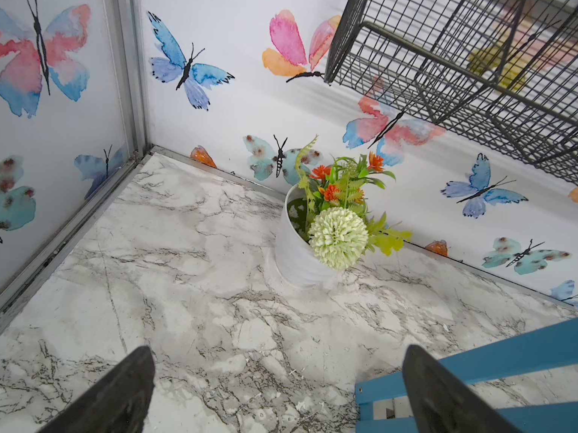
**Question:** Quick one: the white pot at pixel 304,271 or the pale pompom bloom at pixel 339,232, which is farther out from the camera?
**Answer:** white pot

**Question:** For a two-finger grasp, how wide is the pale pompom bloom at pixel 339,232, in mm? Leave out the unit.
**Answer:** 61

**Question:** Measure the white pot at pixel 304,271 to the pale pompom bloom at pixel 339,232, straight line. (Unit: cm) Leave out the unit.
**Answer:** 10.1

